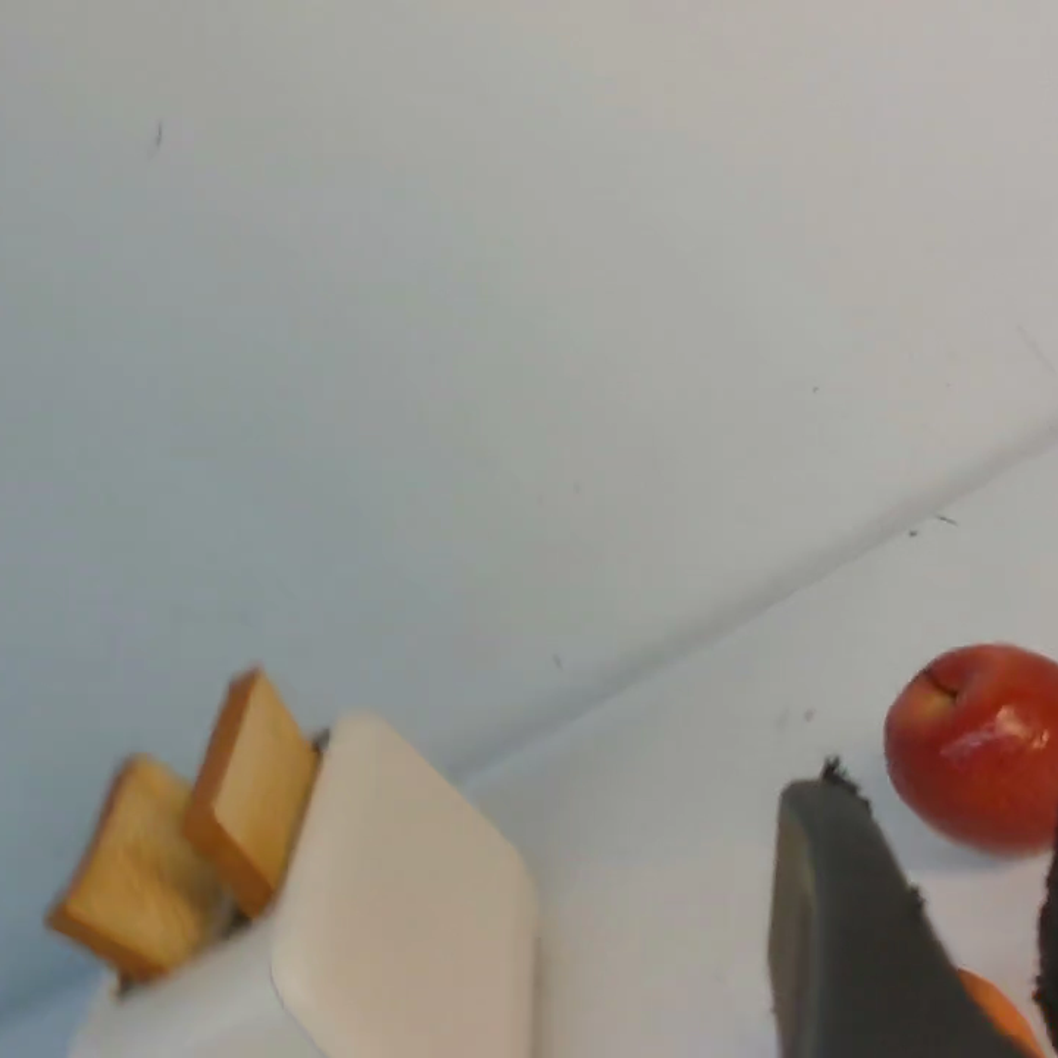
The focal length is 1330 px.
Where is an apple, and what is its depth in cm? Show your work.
Pixel: (994, 735)
Opposite edges: (941, 834), (1035, 653)
Size in pixels = √((1035 − 941)² + (834 − 653)²) = 204 px
Actual size ≈ 7.6 cm
Depth = focal length × actual size ÷ size in pixels = 1330 × 7.6 ÷ 204 = 49.5 cm
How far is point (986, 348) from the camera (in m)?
0.685
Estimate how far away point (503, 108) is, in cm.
63.6
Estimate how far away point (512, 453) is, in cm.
73.0
